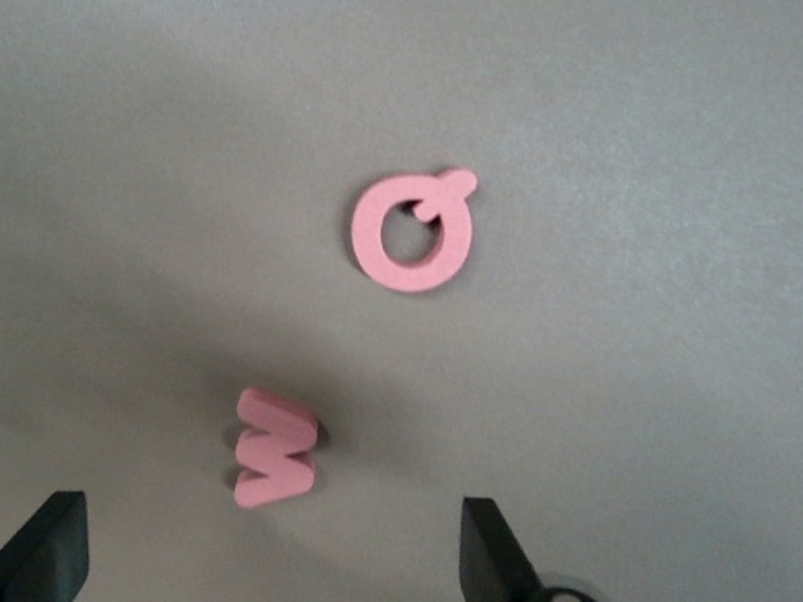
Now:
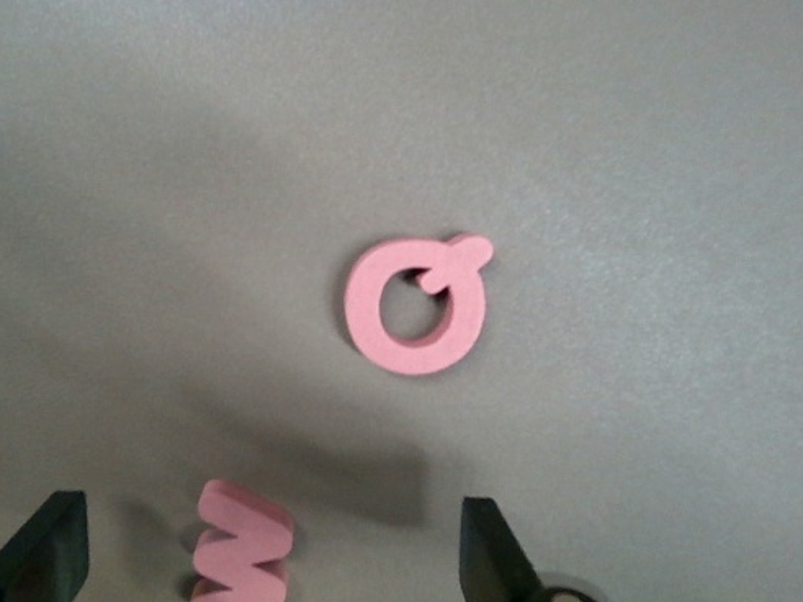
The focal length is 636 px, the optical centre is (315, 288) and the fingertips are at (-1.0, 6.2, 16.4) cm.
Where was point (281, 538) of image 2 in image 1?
[307, 433]
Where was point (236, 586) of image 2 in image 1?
[272, 473]
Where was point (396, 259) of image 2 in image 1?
[394, 193]
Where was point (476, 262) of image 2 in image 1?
[463, 193]
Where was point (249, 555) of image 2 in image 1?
[281, 448]
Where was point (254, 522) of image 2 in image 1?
[284, 421]
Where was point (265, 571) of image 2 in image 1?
[296, 461]
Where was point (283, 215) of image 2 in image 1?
[295, 159]
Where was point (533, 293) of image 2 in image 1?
[515, 217]
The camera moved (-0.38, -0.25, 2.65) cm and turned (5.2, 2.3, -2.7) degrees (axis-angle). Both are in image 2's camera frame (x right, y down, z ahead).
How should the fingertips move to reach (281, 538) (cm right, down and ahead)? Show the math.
Match in image 1: (307, 433)
Lens distortion: small
Corrected for the turn = (307, 433) rotated by (-5.2, -2.3, 2.7) degrees = (273, 494)
Disparity in y = 494 - 538 = -44 px
Pixels from centre = 494 - 288 = 206 px
Depth = (focal length * move down - pixels from centre * move ahead) / disparity = (636 * (-0.25) - 206 * 2.65) / (-44) = (-159 - 545.9) / (-44) = -704.9 / (-44) = 16.0 cm
Right of the camera = (x - centre x) * depth / focal length = (281 - 315) * 16.0 / 636 = -0.9 cm
Down from the camera = (y - centre y) * depth / focal length = (538 - 288) * 16.0 / 636 = 6.3 cm
From the fingertips = (right, down, depth) - fingertips = (-0.9, 6.3, 16.0) - (-1.0, 6.2, 16.4) = (0.1, 0.1, -0.4) cm
Between the fingers? yes
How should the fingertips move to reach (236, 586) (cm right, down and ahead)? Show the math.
Match in image 1: (272, 473)
Lens distortion: small
Corrected for the turn = (272, 473) rotated by (-5.2, -2.3, 2.7) degrees = (234, 535)
Disparity in y = 535 - 586 = -51 px
Pixels from centre = 535 - 288 = 247 px
Depth = (focal length * move down - pixels from centre * move ahead) / disparity = (636 * (-0.25) - 247 * 2.65) / (-51) = (-159 - 654.55) / (-51) = -813.55 / (-51) = 16.0 cm
Right of the camera = (x - centre x) * depth / focal length = (236 - 315) * 16.0 / 636 = -2.0 cm
Down from the camera = (y - centre y) * depth / focal length = (586 - 288) * 16.0 / 636 = 7.5 cm
From the fingertips = (right, down, depth) - fingertips = (-2.0, 7.5, 16.0) - (-1.0, 6.2, 16.4) = (-1.0, 1.3, -0.4) cm
Between the fingers? maybe
